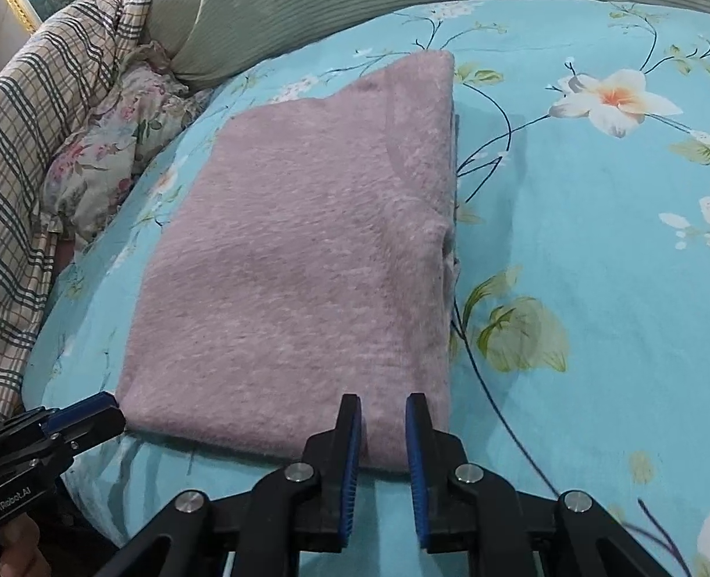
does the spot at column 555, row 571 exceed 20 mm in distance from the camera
yep
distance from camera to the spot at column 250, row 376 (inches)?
6.1 in
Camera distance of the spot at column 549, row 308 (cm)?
13.6 cm
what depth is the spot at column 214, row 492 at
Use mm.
151 mm
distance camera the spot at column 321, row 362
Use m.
0.146 m
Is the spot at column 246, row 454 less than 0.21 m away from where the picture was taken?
yep
